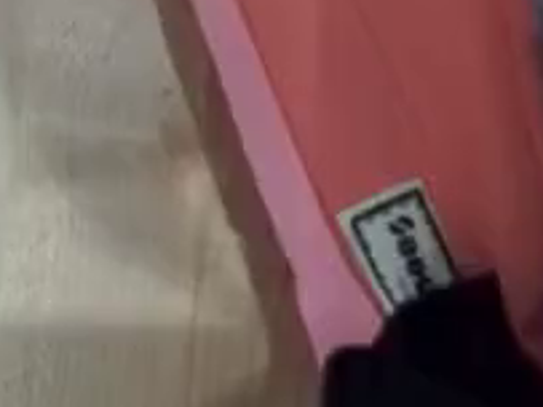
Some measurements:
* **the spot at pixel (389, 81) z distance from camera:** 19.1 cm
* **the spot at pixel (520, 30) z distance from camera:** 17.7 cm
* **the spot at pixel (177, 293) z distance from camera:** 23.9 cm
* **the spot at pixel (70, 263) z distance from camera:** 23.4 cm
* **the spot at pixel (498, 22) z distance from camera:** 17.8 cm
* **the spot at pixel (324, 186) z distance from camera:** 19.9 cm
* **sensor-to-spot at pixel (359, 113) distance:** 19.5 cm
